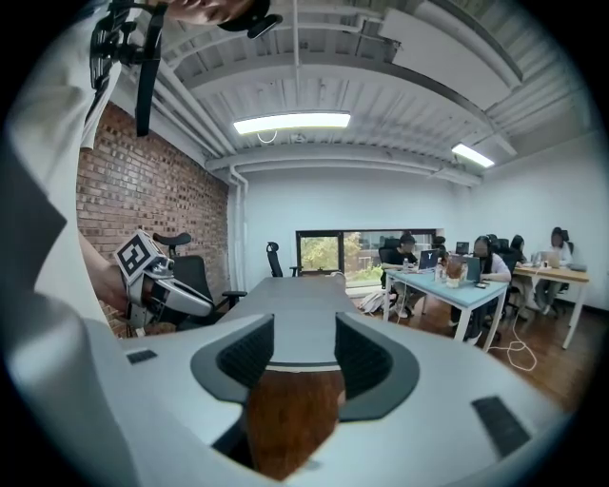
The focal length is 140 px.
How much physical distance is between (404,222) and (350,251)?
4.478 feet

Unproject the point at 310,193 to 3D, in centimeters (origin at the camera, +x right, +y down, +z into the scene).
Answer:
(9.9, -90.0, 262.5)

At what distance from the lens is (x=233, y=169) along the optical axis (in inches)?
74.85

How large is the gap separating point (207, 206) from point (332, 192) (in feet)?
7.17

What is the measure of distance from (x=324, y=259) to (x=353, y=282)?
818 mm

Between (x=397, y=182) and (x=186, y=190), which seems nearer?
(x=186, y=190)

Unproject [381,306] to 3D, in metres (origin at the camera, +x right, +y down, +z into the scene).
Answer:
(1.207, 1.046, 2.026)

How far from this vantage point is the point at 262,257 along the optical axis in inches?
103.20

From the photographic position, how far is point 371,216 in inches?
105.56

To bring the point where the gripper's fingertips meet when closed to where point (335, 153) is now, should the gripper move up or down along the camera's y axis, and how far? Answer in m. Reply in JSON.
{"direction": "up", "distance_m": 1.355}

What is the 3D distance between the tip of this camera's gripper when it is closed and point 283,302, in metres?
0.92

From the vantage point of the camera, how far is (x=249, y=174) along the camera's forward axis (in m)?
2.59

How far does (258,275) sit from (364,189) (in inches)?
105.26

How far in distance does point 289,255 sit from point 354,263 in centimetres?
134.6

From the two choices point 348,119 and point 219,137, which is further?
point 219,137

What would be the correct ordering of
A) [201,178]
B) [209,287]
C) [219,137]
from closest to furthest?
[219,137] < [201,178] < [209,287]

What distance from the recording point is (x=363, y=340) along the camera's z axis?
0.204 ft

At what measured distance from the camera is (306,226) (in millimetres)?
2644

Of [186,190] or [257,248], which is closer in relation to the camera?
[186,190]

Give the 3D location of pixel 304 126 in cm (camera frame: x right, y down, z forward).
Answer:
(-0.5, -119.1, 126.5)

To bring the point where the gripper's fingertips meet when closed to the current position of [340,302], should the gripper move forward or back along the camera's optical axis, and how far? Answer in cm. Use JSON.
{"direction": "forward", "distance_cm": 79.8}

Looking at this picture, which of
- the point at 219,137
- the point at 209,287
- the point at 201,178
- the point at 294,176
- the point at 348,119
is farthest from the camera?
the point at 294,176

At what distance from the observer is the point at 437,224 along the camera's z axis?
2.73m

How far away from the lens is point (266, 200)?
2605 mm

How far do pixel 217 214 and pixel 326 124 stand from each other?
2.16 m

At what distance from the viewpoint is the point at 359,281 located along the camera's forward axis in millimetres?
2898

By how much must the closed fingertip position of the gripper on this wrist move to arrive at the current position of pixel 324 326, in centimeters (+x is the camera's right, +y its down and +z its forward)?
(10.3, 36.7, 53.6)
